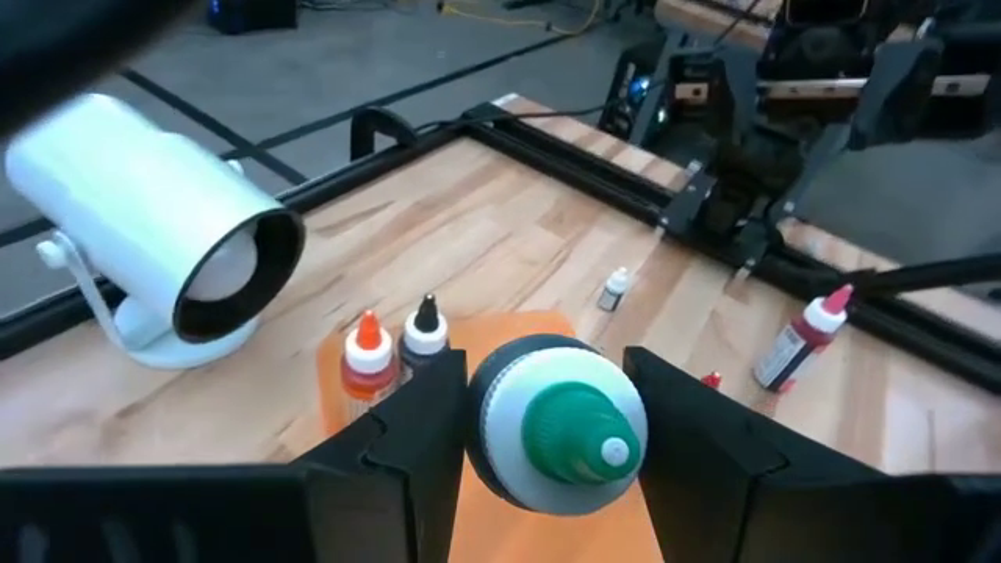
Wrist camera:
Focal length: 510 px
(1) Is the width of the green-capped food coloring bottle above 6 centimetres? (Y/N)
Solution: N
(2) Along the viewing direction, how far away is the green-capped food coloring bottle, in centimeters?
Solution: 7.7 centimetres
